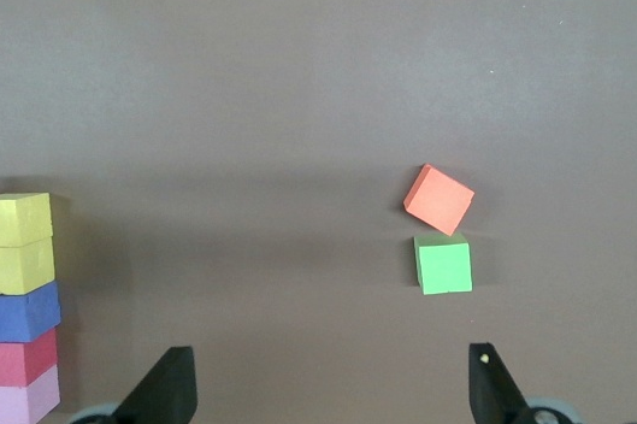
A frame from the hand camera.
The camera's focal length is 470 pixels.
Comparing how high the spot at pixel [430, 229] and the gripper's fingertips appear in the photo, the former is higher.
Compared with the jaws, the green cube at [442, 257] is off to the right.
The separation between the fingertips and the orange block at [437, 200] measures 39 centimeters.
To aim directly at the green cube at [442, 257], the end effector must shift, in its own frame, down.
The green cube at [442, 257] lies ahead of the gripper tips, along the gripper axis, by 38 centimeters.
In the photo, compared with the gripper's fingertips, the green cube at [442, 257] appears higher.
